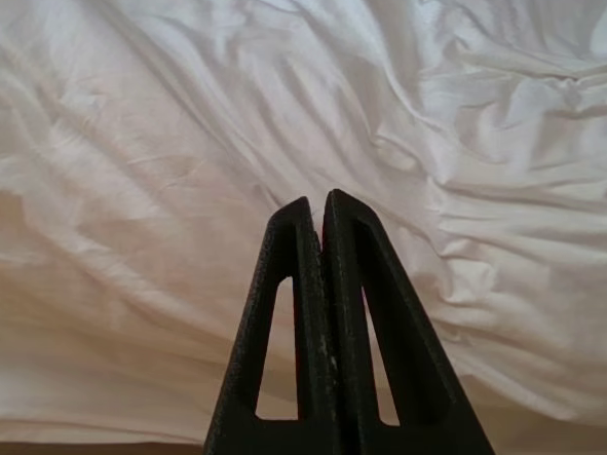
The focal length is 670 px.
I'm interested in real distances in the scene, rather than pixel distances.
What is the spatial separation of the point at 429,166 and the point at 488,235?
0.186ft

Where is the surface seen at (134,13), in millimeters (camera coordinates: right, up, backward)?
(-126, 157, -495)

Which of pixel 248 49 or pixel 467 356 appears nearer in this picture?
pixel 467 356

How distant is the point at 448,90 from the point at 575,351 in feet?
0.60

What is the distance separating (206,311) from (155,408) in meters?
0.18

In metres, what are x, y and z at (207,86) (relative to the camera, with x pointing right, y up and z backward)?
(-0.062, 0.090, -0.433)

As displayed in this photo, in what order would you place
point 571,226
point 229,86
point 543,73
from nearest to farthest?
point 571,226, point 229,86, point 543,73

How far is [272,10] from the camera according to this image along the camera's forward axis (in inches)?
19.58

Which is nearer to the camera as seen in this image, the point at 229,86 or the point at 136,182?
the point at 136,182

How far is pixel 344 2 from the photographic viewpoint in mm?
519

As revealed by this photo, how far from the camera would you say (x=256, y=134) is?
416 mm

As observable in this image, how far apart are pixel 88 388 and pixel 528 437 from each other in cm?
34.5

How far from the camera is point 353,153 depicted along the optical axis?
421 mm

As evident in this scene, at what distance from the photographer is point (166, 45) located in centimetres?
46.0

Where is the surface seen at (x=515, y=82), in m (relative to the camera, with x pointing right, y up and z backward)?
(0.138, 0.095, -0.459)

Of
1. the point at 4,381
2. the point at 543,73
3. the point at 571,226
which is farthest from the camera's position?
the point at 4,381

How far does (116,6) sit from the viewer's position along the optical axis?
501 mm

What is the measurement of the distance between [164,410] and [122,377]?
4.4 centimetres

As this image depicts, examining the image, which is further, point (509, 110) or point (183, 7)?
point (183, 7)

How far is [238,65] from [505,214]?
0.645 ft

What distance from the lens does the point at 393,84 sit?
0.46 meters

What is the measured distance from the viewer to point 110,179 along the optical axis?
1.317ft

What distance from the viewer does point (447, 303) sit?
405mm
